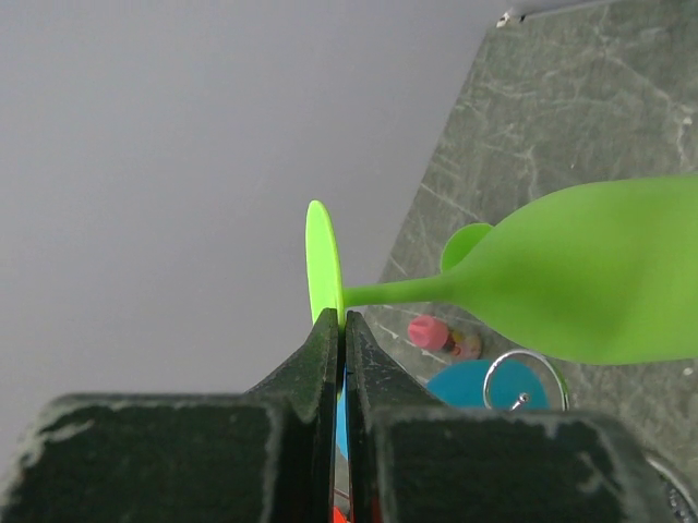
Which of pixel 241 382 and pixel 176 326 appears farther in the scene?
pixel 241 382

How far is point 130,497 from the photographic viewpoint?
3.2cm

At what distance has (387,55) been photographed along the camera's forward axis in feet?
2.276

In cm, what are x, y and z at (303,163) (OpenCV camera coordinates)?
(-6.8, -15.5, 66.0)

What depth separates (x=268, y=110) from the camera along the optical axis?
1.981ft

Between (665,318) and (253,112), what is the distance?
0.554 meters

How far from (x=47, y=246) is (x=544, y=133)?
69.4 centimetres

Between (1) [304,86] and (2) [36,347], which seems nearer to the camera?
(2) [36,347]

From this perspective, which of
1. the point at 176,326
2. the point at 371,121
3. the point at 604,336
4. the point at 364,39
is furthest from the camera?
the point at 371,121

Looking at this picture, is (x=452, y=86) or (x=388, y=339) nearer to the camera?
(x=388, y=339)

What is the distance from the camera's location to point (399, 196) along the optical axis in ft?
2.591

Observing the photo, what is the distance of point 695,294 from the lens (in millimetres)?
149

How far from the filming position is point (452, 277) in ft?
0.575

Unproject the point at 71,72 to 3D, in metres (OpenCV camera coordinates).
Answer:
(-0.304, -0.211, 0.464)

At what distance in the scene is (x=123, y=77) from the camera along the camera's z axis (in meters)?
0.493

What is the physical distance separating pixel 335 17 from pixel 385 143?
21.0 centimetres

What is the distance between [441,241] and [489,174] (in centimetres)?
13.4

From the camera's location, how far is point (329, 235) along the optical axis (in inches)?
5.86

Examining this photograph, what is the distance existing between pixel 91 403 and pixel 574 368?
1.897 feet

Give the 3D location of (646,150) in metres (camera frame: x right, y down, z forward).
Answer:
(0.378, -0.144, 0.535)

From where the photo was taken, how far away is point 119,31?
47.8cm

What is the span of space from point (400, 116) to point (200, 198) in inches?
14.79

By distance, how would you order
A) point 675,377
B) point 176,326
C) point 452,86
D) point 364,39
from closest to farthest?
point 675,377 → point 176,326 → point 364,39 → point 452,86
